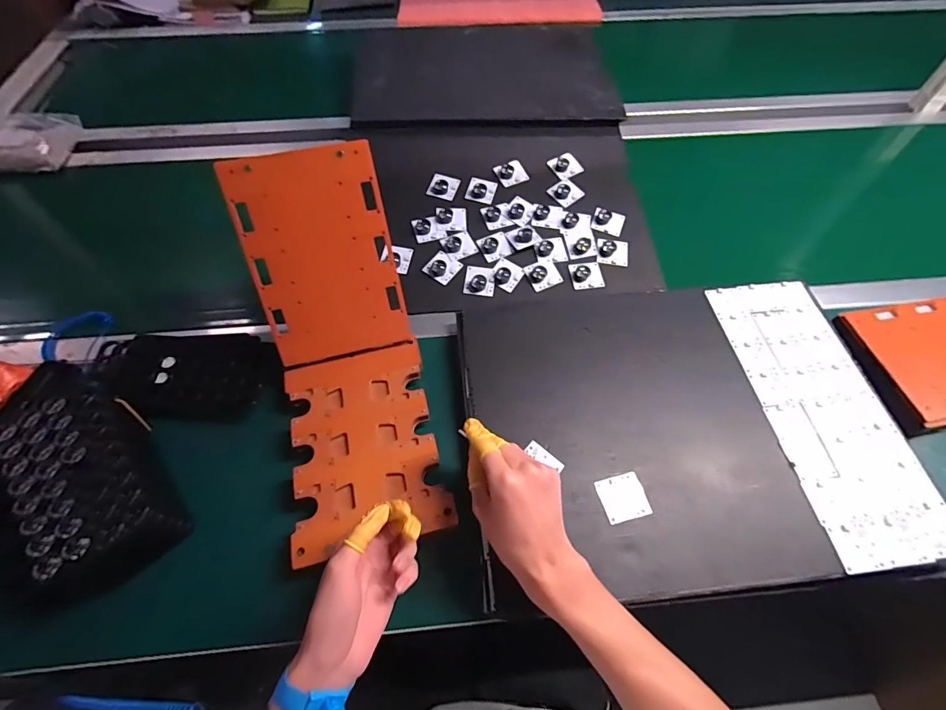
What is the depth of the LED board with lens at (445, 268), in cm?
66.6
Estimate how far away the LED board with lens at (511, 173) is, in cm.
74.0
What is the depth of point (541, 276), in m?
0.650
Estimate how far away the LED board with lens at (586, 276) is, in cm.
66.4
